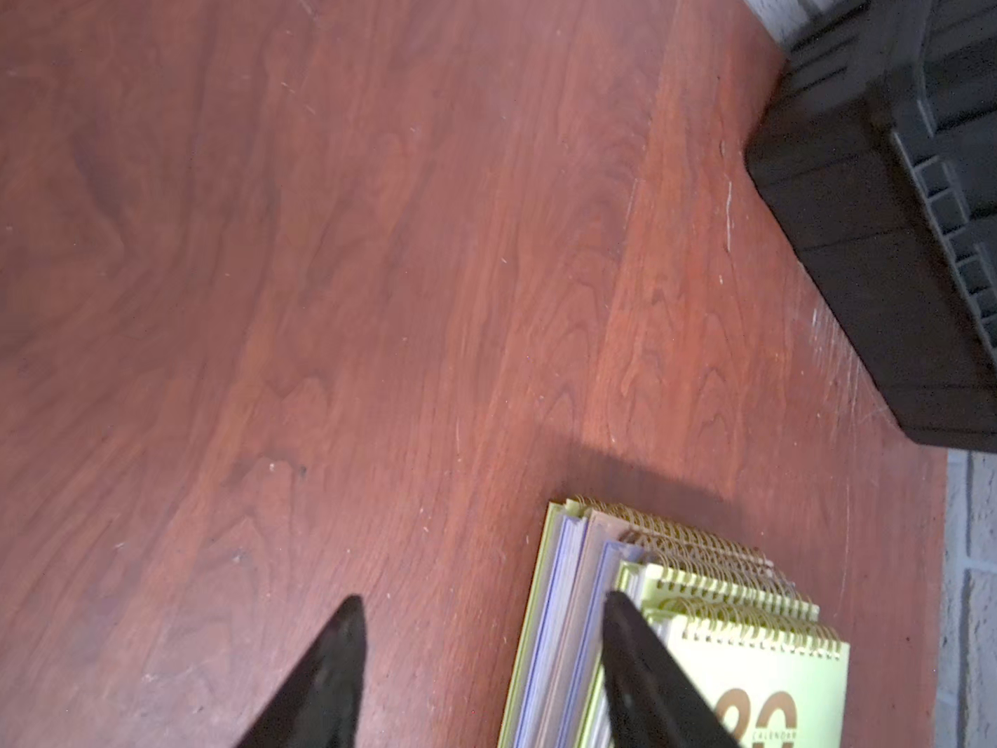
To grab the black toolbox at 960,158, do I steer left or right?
right

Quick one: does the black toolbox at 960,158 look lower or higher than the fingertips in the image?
higher

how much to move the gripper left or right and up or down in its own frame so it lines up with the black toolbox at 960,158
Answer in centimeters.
right 28.6 and up 4.8

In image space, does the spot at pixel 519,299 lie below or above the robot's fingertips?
above

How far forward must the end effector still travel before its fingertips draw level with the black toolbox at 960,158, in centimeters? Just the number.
23.8

